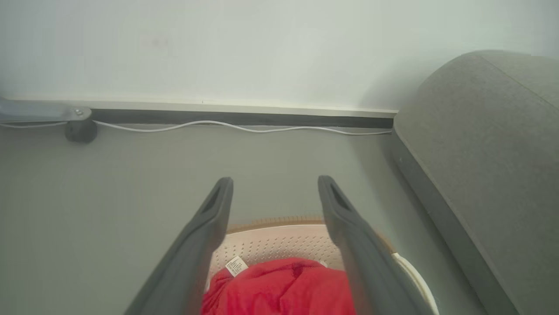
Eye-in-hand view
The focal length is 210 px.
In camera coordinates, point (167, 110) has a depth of 54.6 cm.
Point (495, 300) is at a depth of 34.8 cm.
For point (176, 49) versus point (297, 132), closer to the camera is point (176, 49).
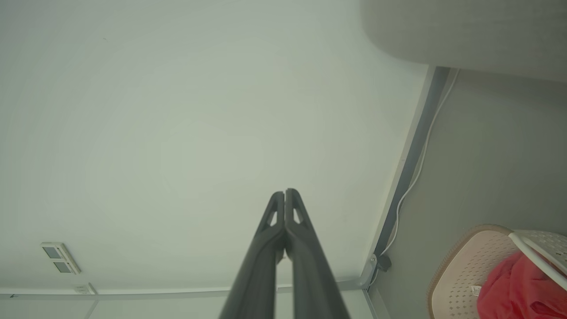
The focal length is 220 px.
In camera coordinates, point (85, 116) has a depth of 56.1 cm.
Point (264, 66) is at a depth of 56.1 cm.
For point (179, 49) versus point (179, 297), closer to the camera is point (179, 49).
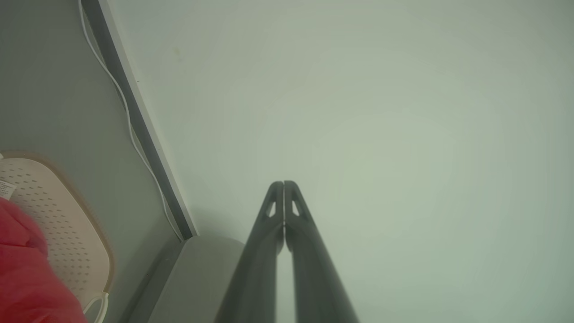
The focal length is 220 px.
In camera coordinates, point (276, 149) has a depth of 69.7 cm.
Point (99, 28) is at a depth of 53.2 cm.
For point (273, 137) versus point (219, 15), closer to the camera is point (219, 15).
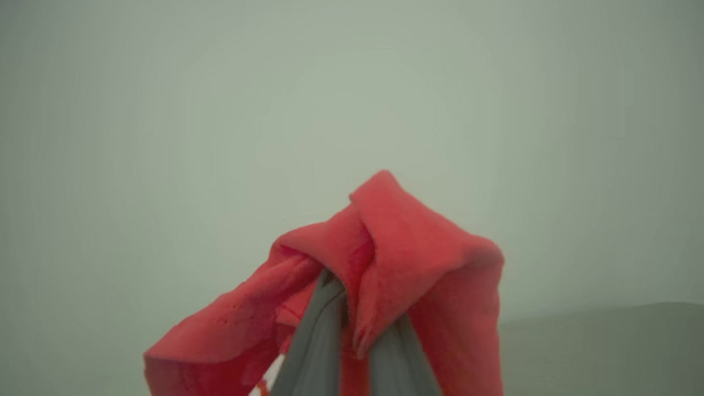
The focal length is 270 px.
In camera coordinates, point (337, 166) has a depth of 67.0 cm.
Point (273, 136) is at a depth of 64.2 cm.
